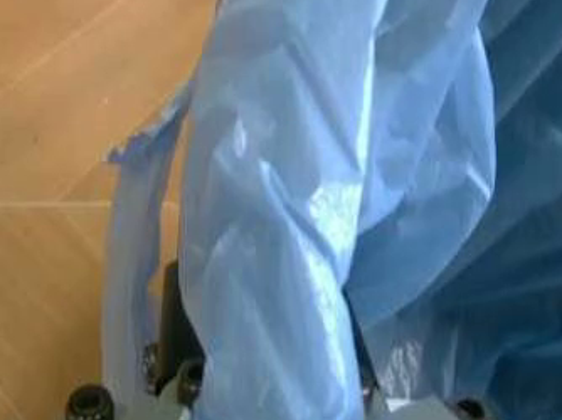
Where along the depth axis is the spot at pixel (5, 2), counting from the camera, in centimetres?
Depth: 65 cm.

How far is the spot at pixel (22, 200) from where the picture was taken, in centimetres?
About 52 cm from the camera.

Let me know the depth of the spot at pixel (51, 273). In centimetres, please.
The depth is 49 cm.

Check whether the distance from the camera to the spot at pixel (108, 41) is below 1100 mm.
yep

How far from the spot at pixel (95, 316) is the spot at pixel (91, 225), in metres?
About 0.08 m, straight-line.

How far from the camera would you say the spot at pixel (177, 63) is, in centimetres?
Around 67 cm.

